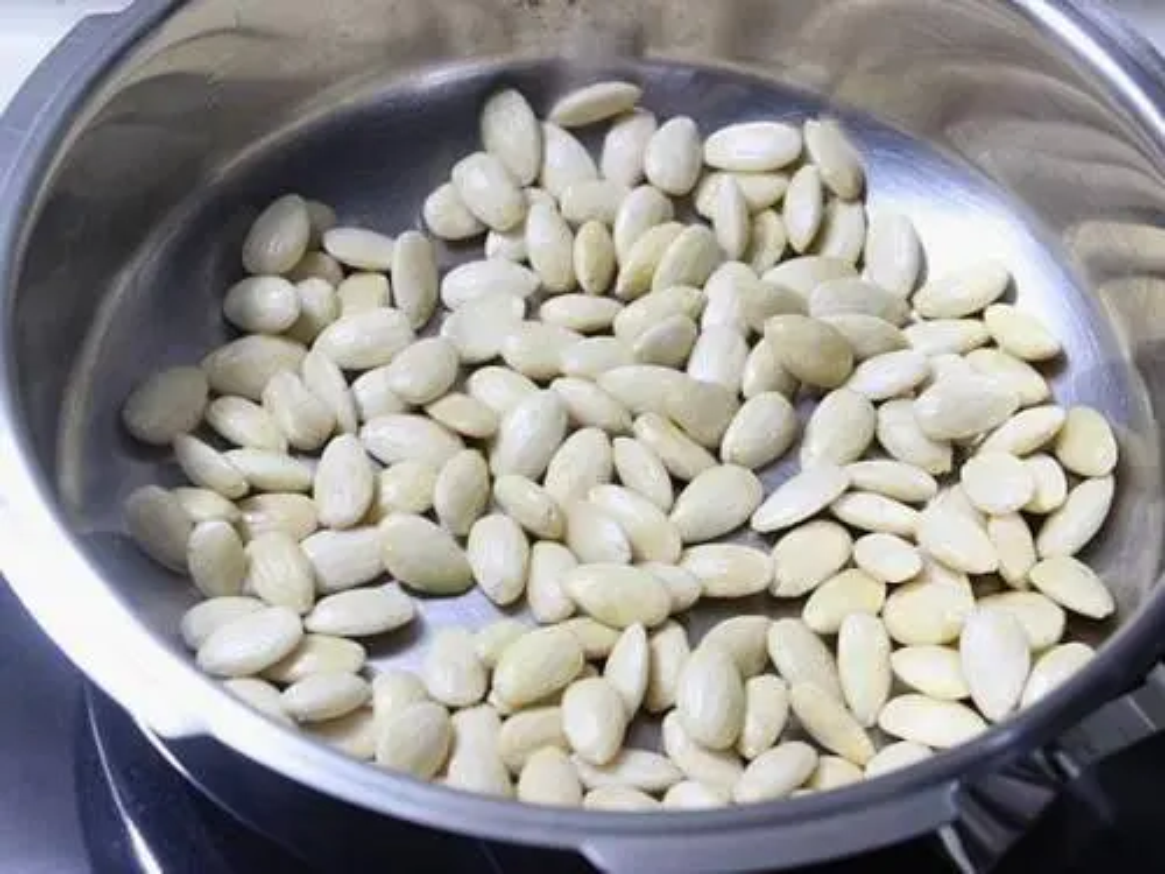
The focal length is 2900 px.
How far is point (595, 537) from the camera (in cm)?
56.7
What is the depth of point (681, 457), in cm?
58.4
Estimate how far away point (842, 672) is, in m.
0.55
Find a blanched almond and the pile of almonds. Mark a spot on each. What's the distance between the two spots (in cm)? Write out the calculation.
Blanched almond: at (863, 667), depth ≈ 54.9 cm
Pile of almonds: at (627, 474), depth ≈ 58.0 cm
Gap across the image ≈ 5.7 cm
Depth gap = 58.0 - 54.9 = 3.1 cm
Total distance = √(gap across the image² + depth gap²) = √(5.7² + 3.1²) = 6.5 cm
